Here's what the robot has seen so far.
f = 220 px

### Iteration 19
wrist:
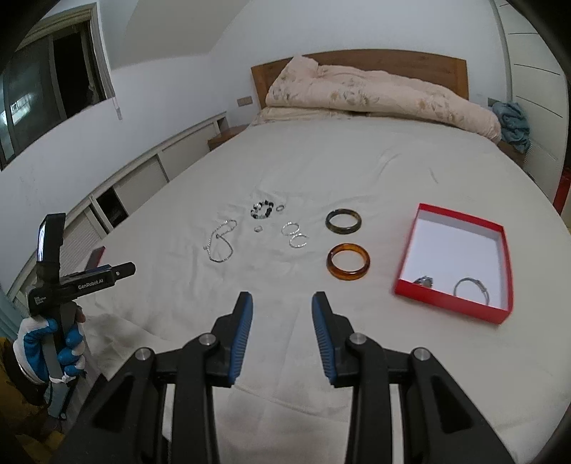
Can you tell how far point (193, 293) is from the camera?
374mm
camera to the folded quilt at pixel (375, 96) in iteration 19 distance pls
1023mm

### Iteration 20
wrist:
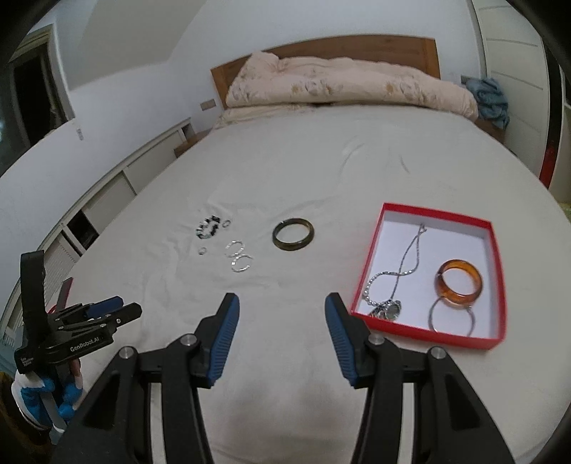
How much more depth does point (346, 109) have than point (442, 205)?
683mm
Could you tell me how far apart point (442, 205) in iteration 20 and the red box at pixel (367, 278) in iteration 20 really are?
245mm
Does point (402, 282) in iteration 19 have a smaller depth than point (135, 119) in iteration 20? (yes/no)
Yes
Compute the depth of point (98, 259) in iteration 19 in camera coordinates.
551mm
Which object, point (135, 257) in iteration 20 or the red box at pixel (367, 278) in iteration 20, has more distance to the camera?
Point (135, 257) in iteration 20
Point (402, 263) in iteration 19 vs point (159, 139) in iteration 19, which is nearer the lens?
Point (402, 263) in iteration 19
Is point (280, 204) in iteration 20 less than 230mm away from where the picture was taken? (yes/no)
No
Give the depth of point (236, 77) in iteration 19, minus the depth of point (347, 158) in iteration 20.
1066mm
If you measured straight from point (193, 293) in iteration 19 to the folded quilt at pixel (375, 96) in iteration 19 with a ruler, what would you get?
1364mm
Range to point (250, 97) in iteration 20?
1214mm
